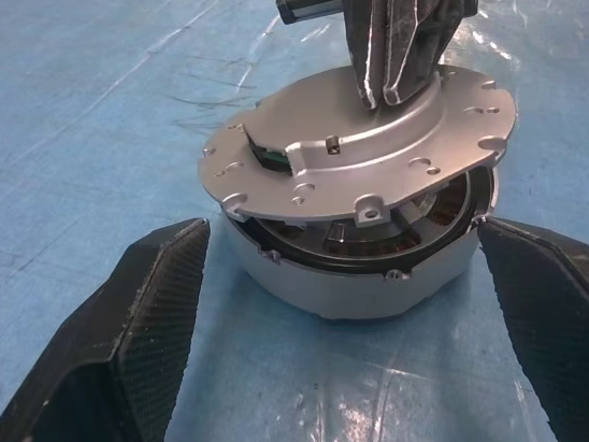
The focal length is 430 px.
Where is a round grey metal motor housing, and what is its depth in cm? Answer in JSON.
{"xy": [350, 203], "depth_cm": 9.9}
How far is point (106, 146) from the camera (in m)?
0.211
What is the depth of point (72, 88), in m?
0.251
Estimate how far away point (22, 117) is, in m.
0.233
